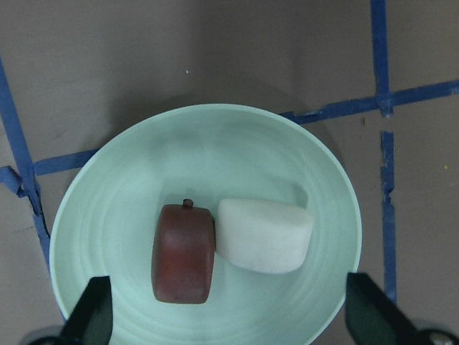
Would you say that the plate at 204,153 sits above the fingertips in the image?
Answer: yes
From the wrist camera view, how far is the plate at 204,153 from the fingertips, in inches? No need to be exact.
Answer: 4
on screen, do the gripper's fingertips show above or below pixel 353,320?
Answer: above
